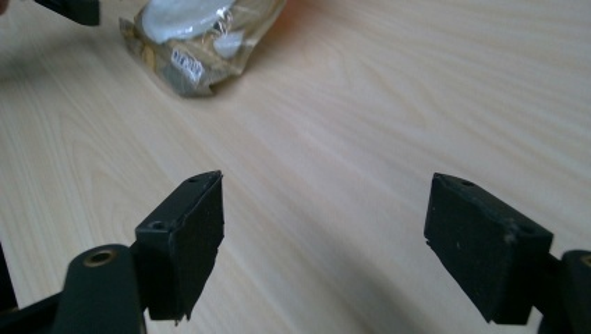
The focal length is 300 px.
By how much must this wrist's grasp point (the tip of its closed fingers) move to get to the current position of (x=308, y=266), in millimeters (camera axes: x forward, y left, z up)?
(39, 2, -43)

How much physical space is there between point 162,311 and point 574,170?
0.623 ft

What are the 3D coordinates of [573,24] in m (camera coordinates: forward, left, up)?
(0.195, -0.180, 0.092)

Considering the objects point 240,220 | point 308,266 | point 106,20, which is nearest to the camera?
point 308,266

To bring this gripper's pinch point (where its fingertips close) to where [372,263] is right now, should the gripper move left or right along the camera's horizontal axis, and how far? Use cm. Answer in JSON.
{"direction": "right", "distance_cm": 2.9}

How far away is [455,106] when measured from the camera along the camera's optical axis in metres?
0.18

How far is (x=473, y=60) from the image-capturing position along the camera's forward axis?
19.7 centimetres

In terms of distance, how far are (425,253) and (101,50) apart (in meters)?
0.33

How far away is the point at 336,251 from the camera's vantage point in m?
0.15

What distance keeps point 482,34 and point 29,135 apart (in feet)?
1.17

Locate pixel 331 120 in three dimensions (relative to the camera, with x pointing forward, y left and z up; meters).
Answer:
(0.194, -0.023, 0.030)

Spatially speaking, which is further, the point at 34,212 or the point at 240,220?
the point at 34,212

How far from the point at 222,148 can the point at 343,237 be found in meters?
0.10

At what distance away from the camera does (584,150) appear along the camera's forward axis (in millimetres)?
153

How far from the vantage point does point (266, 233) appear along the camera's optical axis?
0.540 feet

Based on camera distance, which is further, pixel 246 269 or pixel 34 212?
pixel 34 212

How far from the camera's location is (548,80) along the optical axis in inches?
7.01

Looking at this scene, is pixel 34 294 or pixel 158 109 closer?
pixel 34 294

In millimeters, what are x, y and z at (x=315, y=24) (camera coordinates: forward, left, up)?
(247, -17, 117)

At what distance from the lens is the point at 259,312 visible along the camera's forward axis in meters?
0.14

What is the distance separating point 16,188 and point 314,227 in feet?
0.73

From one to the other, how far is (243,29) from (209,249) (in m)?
0.18

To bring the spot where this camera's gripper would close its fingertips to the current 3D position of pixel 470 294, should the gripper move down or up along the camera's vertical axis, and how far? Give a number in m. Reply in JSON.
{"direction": "down", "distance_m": 0.026}

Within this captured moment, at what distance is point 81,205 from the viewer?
0.20 meters

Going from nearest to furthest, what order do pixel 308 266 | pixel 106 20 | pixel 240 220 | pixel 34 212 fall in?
pixel 308 266, pixel 240 220, pixel 34 212, pixel 106 20

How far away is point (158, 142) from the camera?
0.21 metres

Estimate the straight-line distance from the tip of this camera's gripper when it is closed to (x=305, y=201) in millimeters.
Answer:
58
